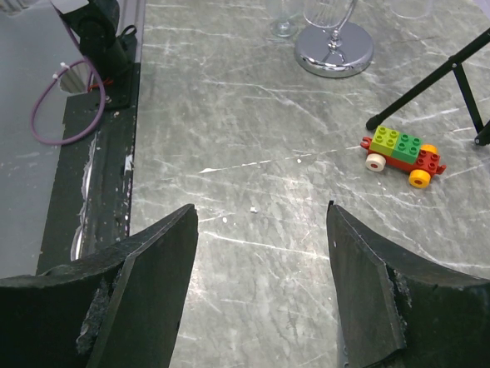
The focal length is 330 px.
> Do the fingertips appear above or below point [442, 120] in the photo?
below
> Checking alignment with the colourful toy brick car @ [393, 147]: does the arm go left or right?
right
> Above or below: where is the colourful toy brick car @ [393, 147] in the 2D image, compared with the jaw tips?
above
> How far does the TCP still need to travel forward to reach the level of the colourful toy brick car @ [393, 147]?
23.2 centimeters
